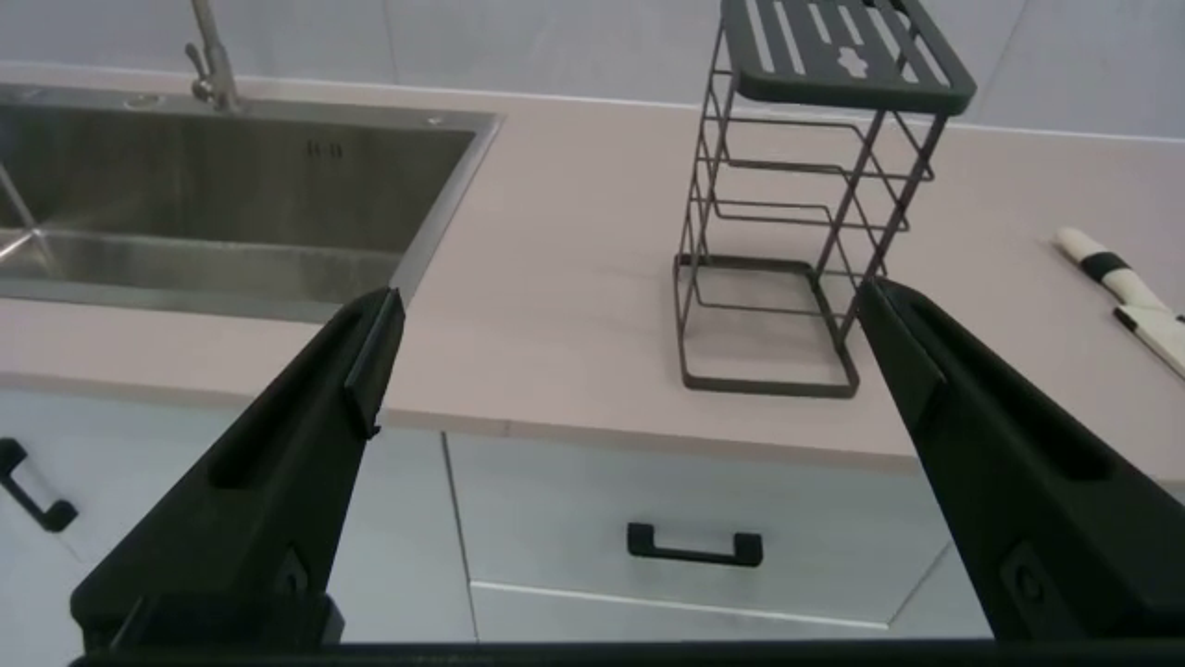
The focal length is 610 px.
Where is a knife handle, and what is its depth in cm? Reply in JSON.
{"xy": [1097, 260], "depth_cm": 50.2}
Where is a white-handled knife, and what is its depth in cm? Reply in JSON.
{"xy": [1145, 315], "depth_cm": 45.1}
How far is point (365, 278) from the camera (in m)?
0.738
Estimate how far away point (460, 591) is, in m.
0.523
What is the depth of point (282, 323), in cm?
42.0
